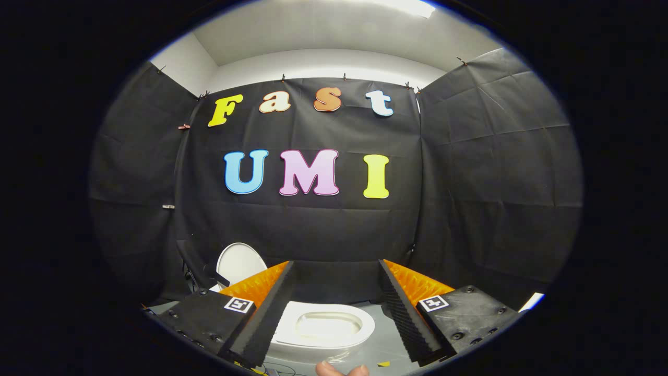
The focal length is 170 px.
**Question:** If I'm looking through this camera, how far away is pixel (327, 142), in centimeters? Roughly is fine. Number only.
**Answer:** 105

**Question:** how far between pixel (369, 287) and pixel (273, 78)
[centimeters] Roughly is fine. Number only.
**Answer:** 210

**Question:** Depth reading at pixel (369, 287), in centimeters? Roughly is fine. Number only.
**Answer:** 104

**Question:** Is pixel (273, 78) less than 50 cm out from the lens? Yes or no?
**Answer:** no

